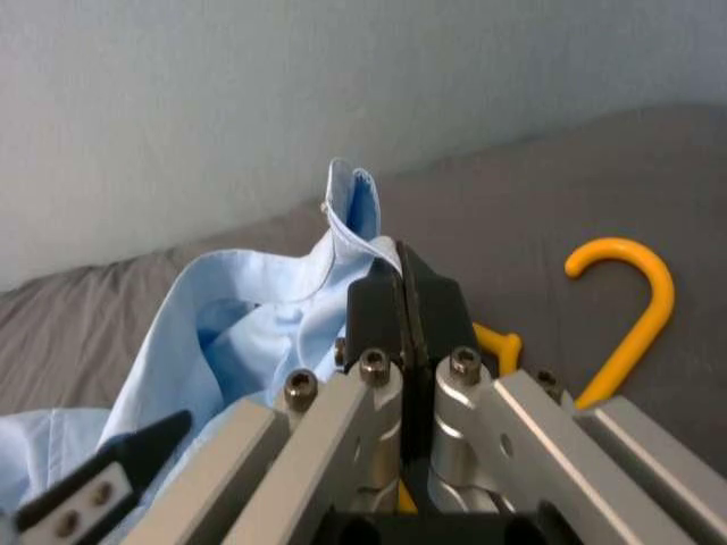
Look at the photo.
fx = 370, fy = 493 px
<question>How far does the point at 52,377 lie from the point of view of this shot? Tell me briefly.</question>
<answer>I'd say 0.495 m.</answer>
<question>Compare the point at 536,45 with the point at 616,366: which one is closer to the camera? Tell me briefly.</question>
<answer>The point at 616,366 is closer to the camera.</answer>
<question>Estimate the distance between the camera and the point at 58,243. Tell me briefly.</question>
<answer>I'd say 0.707 m.</answer>
<question>what depth is the point at 418,416 at
Tell me briefly.</question>
<answer>Roughly 0.100 m from the viewpoint.</answer>
<question>Camera-to-point at 674,455 range? Tell me briefly.</question>
<answer>It's roughly 0.064 m from the lens.</answer>
